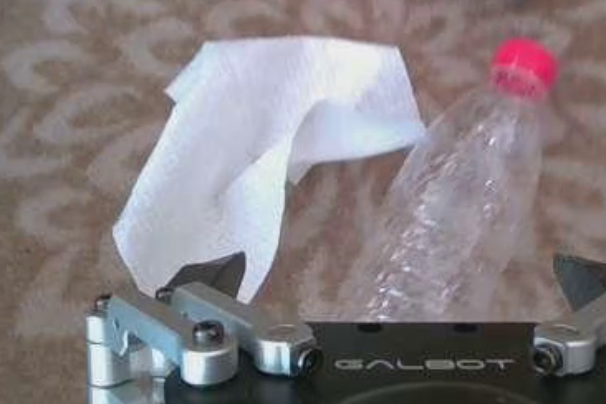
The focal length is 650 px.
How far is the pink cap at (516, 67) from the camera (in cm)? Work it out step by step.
True size ≈ 3.1 cm
Edge pixels: (492, 67), (557, 67)
Apparent size = 557 - 492 = 65 px
Depth = focal length × true size / apparent size = 650 × 3.1 / 65 = 31.0 cm
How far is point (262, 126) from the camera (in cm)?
35.0
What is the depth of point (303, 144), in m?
0.35
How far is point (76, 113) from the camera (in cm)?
37.5
